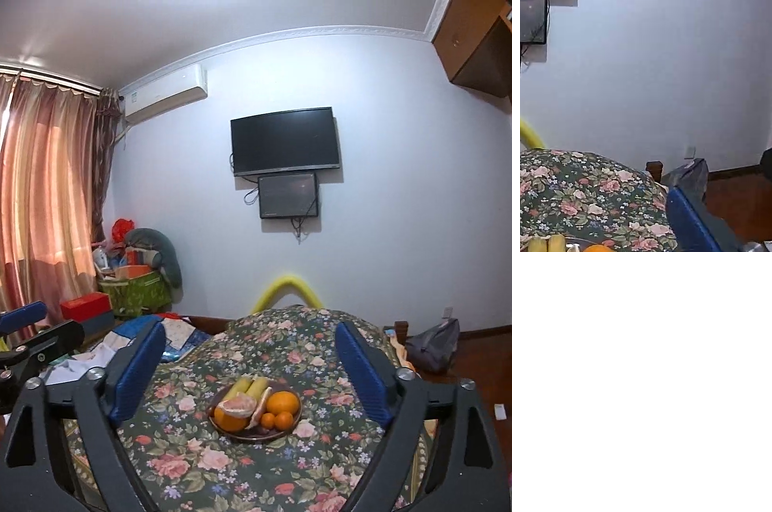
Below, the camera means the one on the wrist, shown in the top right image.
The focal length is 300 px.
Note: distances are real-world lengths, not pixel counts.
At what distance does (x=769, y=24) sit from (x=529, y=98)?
190.0 centimetres

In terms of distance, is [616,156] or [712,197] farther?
[712,197]

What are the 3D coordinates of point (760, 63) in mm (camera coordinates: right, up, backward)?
(943, 465, -2212)

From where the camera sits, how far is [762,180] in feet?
7.953

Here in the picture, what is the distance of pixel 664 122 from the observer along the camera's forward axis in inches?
77.64

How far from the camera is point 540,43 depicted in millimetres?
1438

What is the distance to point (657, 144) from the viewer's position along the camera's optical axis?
199.9 centimetres

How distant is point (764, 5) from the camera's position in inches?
82.57

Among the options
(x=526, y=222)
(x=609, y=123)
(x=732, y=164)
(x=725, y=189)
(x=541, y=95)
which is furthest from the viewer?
(x=732, y=164)

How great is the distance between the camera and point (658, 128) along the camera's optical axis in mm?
1967

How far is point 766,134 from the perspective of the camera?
2.460 metres

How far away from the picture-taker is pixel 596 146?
1819 millimetres

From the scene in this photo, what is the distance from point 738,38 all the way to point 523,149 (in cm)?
166.8

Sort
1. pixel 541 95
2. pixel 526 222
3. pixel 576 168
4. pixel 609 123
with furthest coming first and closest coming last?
pixel 609 123
pixel 541 95
pixel 576 168
pixel 526 222

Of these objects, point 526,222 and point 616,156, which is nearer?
point 526,222

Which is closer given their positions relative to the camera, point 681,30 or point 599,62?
point 599,62

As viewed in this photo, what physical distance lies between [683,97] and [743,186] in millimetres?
921

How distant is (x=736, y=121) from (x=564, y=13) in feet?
4.896

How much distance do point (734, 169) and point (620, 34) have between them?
1.459m

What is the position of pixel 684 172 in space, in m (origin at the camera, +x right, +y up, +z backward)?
(0.244, -0.285, -1.799)

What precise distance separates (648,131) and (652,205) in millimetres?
1158

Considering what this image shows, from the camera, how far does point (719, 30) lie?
1967mm

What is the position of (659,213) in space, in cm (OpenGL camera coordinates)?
(4.2, -22.9, -76.0)
